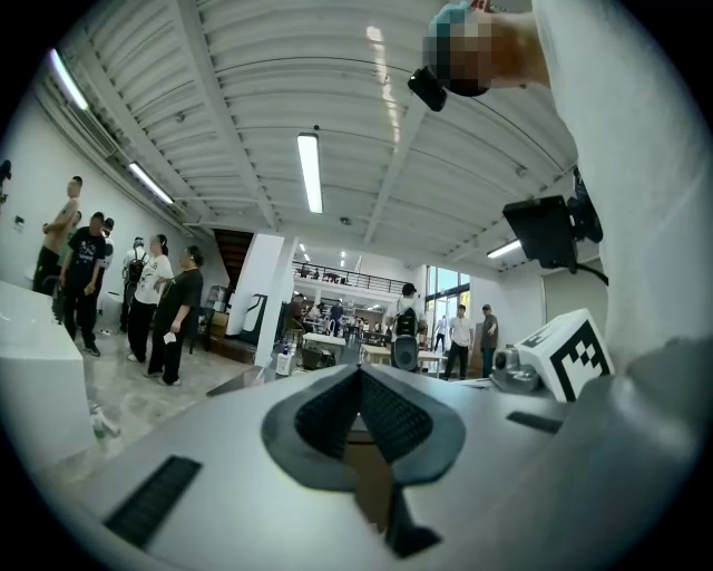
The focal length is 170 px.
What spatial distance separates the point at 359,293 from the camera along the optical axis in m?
3.884

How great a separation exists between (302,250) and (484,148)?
12.512 feet

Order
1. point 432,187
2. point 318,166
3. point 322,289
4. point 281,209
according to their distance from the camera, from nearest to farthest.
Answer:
point 318,166, point 432,187, point 281,209, point 322,289

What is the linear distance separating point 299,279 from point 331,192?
233.3cm

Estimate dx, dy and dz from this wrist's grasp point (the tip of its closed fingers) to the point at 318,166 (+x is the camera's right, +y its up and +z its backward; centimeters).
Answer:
(-39.4, 121.6, -130.7)

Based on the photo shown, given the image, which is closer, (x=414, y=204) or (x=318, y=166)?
(x=318, y=166)

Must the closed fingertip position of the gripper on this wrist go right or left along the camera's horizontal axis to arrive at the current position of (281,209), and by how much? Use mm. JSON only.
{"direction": "left", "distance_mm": 1324}

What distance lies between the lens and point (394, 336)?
218.9cm

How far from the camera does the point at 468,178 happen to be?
150.3 cm

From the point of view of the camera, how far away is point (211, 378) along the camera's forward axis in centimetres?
157.0

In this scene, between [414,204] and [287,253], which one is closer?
[414,204]

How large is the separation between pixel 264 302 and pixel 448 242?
3673mm

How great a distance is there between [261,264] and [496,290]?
546.8 centimetres

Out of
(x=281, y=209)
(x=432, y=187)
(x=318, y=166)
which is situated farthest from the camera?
(x=281, y=209)

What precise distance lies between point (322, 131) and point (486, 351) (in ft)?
14.372

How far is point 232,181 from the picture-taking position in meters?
1.933

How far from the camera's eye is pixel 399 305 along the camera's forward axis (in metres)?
2.365

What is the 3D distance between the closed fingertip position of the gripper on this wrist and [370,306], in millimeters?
3902

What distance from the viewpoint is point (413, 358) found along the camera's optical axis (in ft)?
6.488

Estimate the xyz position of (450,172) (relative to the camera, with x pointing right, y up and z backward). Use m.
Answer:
(1.016, 1.242, -1.494)

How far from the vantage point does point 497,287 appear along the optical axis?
3453 mm

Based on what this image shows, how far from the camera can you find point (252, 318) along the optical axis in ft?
9.564

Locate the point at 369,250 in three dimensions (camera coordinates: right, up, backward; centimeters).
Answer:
(22.0, 66.7, -311.4)

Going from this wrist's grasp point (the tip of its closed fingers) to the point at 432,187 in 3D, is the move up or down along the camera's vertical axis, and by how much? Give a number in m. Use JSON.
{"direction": "up", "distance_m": 1.242}

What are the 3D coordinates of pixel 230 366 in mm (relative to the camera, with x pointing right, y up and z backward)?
(-2013, -1275, -2126)

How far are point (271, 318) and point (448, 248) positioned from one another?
3.541 meters

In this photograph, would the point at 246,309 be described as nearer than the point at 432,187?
No
